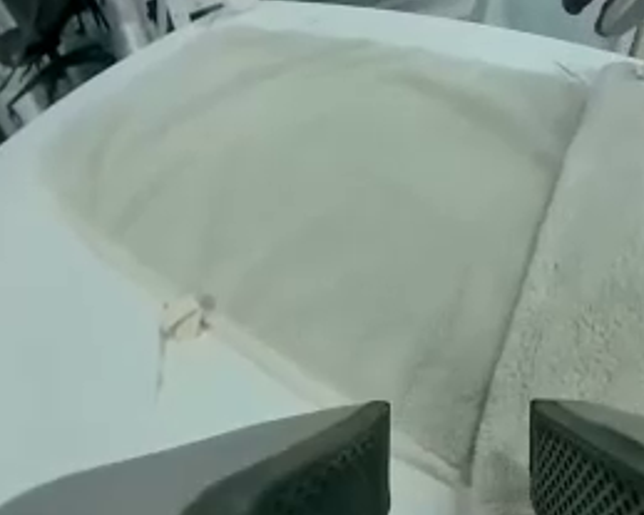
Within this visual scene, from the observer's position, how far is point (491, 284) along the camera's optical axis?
17.2 centimetres

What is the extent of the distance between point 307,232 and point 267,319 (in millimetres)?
57

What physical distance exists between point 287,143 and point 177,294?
13.7 cm

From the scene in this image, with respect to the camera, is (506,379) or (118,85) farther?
(118,85)

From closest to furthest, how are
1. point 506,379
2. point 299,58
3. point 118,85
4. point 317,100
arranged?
point 506,379, point 317,100, point 299,58, point 118,85

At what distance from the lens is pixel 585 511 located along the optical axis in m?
0.072

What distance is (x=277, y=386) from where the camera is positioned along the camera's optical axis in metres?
0.173

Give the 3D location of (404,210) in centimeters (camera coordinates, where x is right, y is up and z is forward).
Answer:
(4.7, 2.8, 21.7)

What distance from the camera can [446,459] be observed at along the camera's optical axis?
134 mm

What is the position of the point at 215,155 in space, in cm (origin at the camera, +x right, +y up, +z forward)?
(-8.6, 7.8, 30.1)

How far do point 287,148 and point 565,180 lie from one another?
0.199m

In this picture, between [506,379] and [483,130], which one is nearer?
[506,379]

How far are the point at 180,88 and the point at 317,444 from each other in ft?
1.369

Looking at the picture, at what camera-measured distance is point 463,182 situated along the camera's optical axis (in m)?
0.218

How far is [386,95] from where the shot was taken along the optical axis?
0.304 metres

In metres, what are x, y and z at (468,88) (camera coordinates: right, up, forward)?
(0.119, 0.147, 0.286)

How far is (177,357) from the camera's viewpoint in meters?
0.197

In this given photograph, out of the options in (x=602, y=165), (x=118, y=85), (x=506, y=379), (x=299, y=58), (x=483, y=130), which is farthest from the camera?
(x=118, y=85)

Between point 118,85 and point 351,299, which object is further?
point 118,85

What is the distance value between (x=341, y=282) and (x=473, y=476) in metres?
0.110

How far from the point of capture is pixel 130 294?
0.232 meters

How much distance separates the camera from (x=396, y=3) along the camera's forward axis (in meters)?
2.081

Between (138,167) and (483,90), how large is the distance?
11.75 inches
